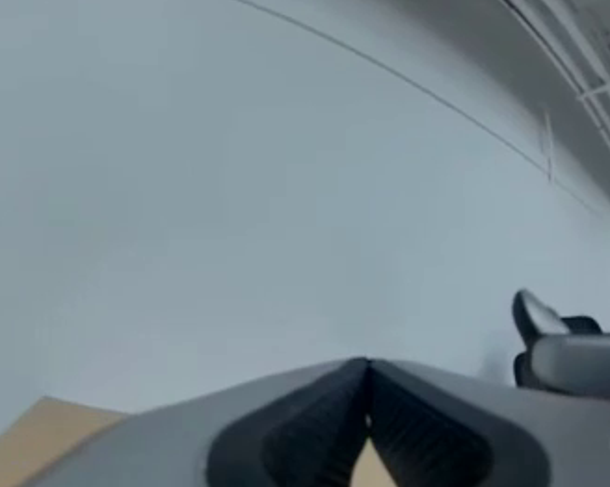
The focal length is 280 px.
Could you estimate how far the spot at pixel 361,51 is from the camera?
Somewhere near 998 millimetres.
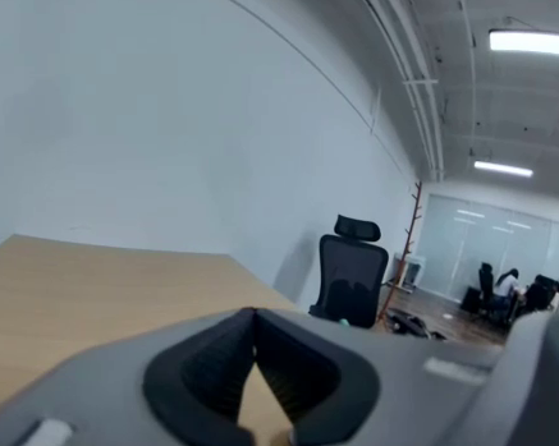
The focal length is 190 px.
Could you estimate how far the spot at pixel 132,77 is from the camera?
Somewhere near 490 millimetres.
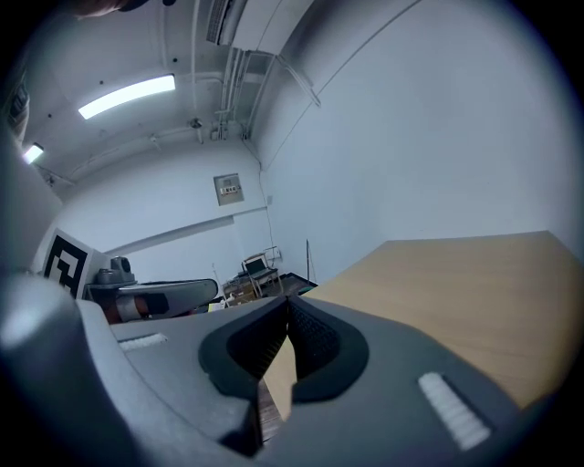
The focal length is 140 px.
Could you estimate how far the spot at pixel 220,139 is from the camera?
Somewhere near 2201 millimetres.
